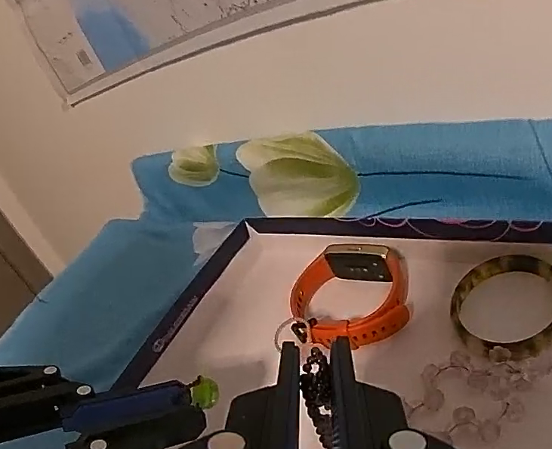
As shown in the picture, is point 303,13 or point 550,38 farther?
point 303,13

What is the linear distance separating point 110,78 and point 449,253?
434mm

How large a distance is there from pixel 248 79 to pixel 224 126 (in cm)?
7.2

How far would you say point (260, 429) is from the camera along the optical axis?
0.081 metres

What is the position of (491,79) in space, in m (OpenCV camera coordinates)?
(0.132, -0.092, 0.257)

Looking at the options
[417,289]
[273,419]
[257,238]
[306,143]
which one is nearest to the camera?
[273,419]

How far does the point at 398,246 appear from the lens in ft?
0.873

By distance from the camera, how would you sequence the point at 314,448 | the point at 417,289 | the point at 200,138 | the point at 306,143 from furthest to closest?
the point at 200,138 > the point at 306,143 > the point at 417,289 > the point at 314,448

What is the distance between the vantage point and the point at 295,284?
0.273 metres

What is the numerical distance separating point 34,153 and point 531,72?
88.8 cm

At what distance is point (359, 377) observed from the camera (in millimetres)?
222

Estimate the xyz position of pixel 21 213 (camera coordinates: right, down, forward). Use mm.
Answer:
(-743, -37, 1208)

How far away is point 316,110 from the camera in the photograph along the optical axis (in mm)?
361

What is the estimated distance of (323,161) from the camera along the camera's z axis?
14.24 inches

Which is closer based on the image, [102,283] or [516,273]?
[516,273]

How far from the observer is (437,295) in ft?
0.779

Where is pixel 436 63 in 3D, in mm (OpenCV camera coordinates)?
(101, -104, 273)

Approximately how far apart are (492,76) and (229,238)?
0.683ft

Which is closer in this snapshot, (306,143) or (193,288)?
(193,288)

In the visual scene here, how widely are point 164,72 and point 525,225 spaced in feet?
1.193

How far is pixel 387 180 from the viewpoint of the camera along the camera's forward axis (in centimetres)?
32.9

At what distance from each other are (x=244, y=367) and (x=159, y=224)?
9.60 inches

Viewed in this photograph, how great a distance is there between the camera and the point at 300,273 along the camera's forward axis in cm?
30.5
